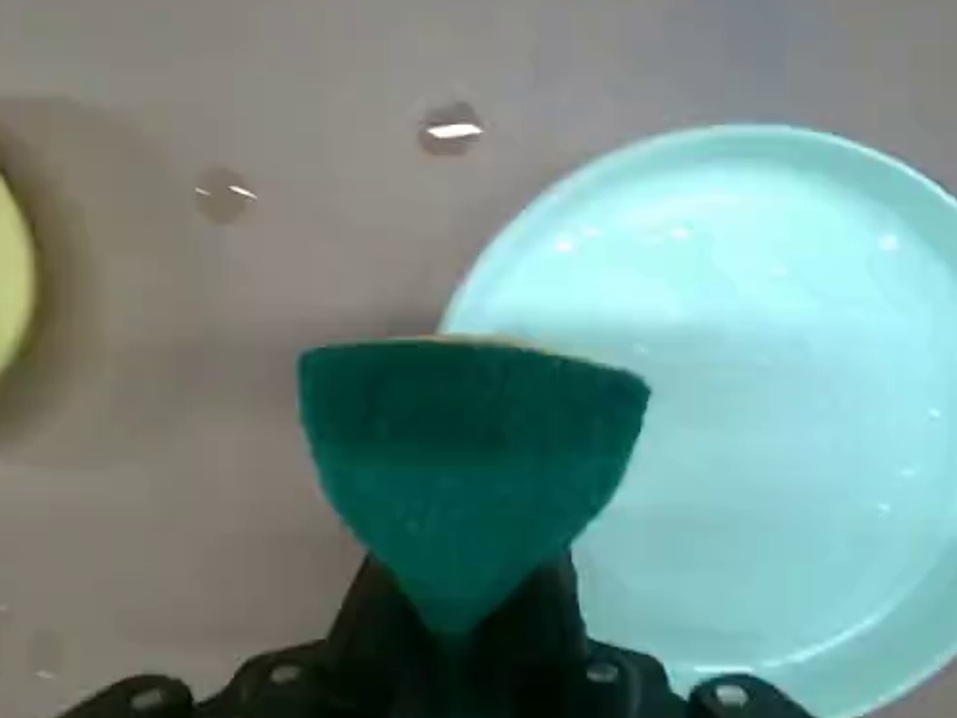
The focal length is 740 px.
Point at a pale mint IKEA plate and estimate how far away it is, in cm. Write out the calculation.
Position in the image: (827, 511)
Edges: (652, 140), (916, 682)
Apparent size = sqrt((916 - 652)^2 + (682 - 140)^2) = 603 px
Actual size ≈ 18.0 cm
Depth = focal length * actual size / apparent size = 740 * 18.0 / 603 = 22.1 cm
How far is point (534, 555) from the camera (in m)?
0.123
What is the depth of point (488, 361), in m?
0.127
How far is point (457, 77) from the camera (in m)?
0.222
